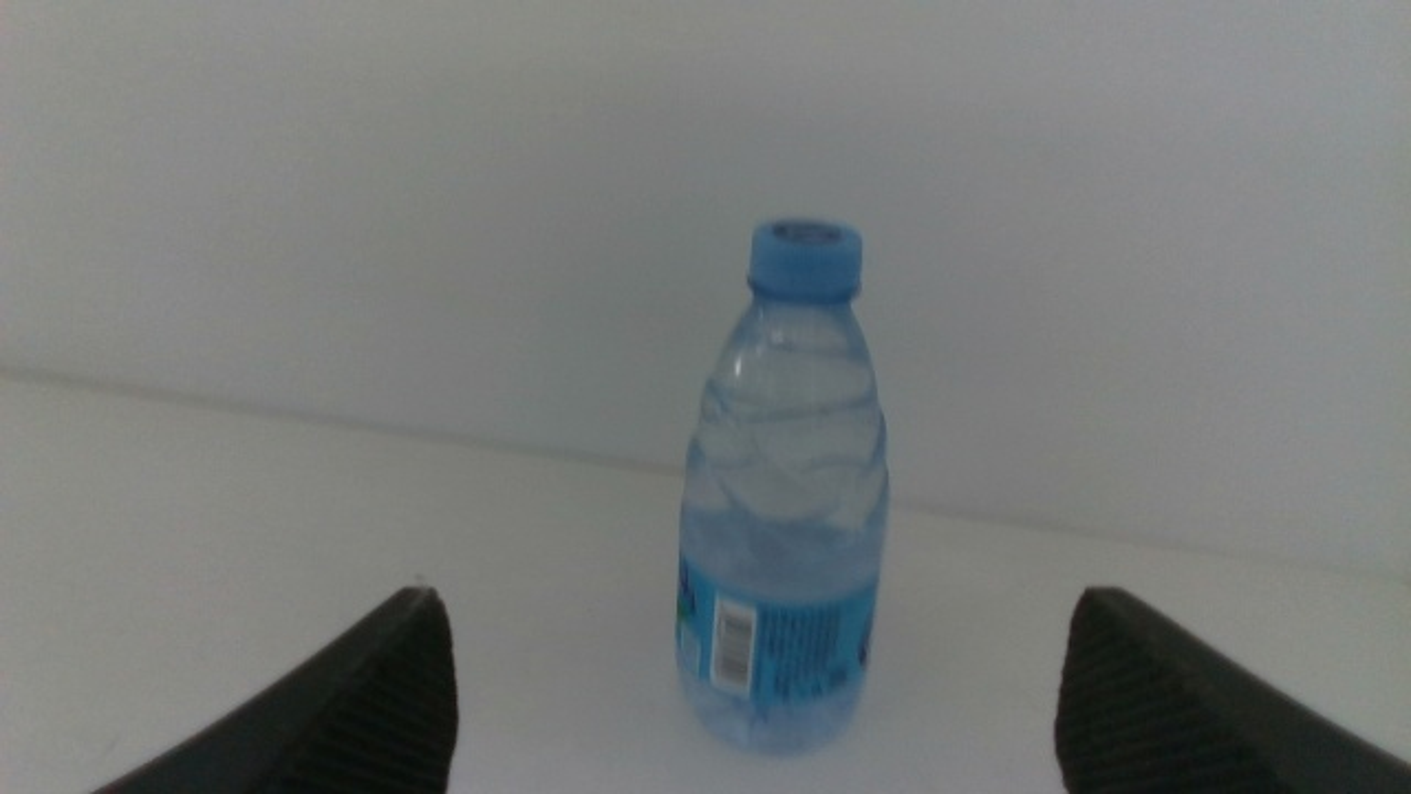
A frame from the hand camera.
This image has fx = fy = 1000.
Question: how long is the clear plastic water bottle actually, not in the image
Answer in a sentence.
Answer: Judging from the image, the clear plastic water bottle is about 165 mm long.

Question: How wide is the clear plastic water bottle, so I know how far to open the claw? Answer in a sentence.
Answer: From the image, the width of the clear plastic water bottle is estimated at 60 mm.

